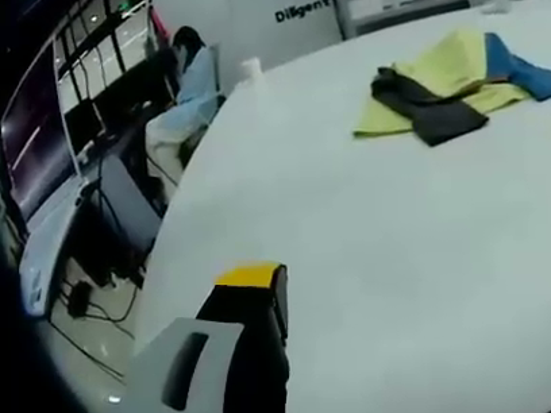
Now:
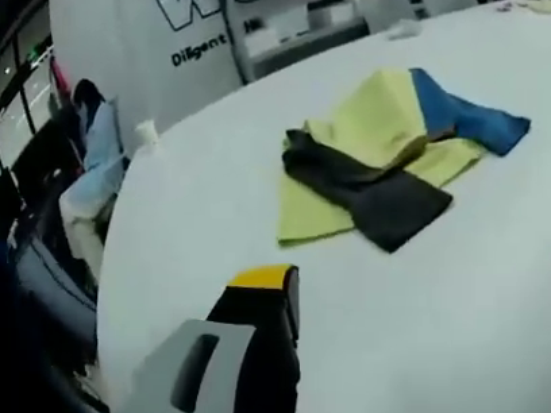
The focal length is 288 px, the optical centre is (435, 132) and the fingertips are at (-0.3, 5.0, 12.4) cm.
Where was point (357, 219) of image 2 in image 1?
[415, 124]
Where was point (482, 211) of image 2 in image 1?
[513, 135]
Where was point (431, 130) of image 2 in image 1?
[489, 76]
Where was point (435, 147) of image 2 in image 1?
[489, 88]
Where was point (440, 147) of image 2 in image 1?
[493, 89]
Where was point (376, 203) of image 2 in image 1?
[432, 116]
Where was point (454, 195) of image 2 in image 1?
[490, 118]
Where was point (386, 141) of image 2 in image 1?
[452, 81]
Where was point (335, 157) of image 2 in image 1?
[410, 85]
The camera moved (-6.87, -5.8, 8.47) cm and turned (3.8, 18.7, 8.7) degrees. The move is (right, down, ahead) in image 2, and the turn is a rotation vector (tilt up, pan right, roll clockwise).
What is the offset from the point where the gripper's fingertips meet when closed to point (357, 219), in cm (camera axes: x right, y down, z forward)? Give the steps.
In image 1: (415, 124)
Lens distortion: too large to triangulate
Depth by eye ≈ 26.4 cm
Right of the camera ≈ -7.6 cm
Down from the camera ≈ 8.4 cm
From the fingertips = (right, down, depth) - fingertips = (-7.6, 8.4, 26.4) - (-0.3, 5.0, 12.4) = (-7.3, 3.4, 14.0) cm
Is that point where the fingertips would close? no
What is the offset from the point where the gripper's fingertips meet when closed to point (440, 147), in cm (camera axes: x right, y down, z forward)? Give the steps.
In image 1: (493, 89)
Lens distortion: small
With the camera's turn undone = (493, 89) rotated by (-3.8, -18.7, -8.7) degrees = (393, 108)
Disparity in x = 393 - 440 = -47 px
Pixels from centre = 393 - 435 = -42 px
Depth = (focal length · move right - pixels from centre · move ahead) / disparity = (288 · (-6.87) - (-42) · 8.47) / (-47) = (-1978.56 - (-355.74)) / (-47) = -1622.82 / (-47) = 34.5 cm
Right of the camera = (x - centre x) · depth / focal length = (440 - 435) · 34.5 / 288 = 0.6 cm
Down from the camera = (y - centre y) · depth / focal length = (147 - 132) · 34.5 / 288 = 1.8 cm
From the fingertips = (right, down, depth) - fingertips = (0.6, 1.8, 34.5) - (-0.3, 5.0, 12.4) = (0.9, -3.2, 22.1) cm
Is that point where the fingertips would close? no
